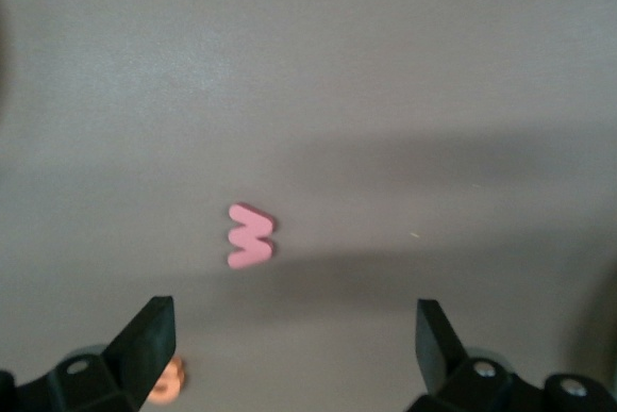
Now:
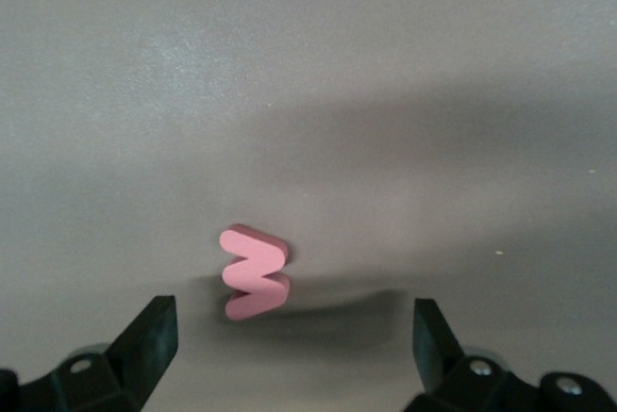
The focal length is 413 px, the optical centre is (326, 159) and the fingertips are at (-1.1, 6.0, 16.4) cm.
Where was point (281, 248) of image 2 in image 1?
[271, 220]
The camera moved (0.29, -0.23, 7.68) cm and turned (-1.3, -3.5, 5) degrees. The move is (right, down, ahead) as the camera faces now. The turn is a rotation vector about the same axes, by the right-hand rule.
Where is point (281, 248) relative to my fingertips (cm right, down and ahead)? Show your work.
In image 1: (271, 220)
Lens distortion: small
Corrected for the turn = (271, 220) rotated by (1.3, 3.5, -5) degrees = (302, 214)
Parallax in y = 214 - 248 = -34 px
Pixels from centre = 214 - 159 = 55 px
Depth = (focal length · move down - pixels from centre · move ahead) / parallax = (413 · (-0.23) - 55 · 7.68) / (-34) = (-94.99 - 422.4) / (-34) = -517.39 / (-34) = 15.2 cm
Right of the camera = (x - centre x) · depth / focal length = (281 - 326) · 15.2 / 413 = -1.7 cm
Down from the camera = (y - centre y) · depth / focal length = (248 - 159) · 15.2 / 413 = 3.3 cm
From the fingertips = (right, down, depth) - fingertips = (-1.7, 3.3, 15.2) - (-1.1, 6.0, 16.4) = (-0.6, -2.7, -1.2) cm
Is that point where the fingertips would close? no
